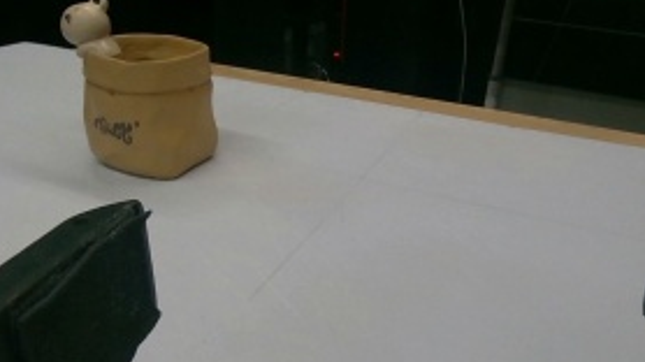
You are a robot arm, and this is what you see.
open gripper how much for the small tan sack-shaped pot?
1: 0.078 m 2: 0.114 m 3: 0.036 m 4: 0.053 m
1
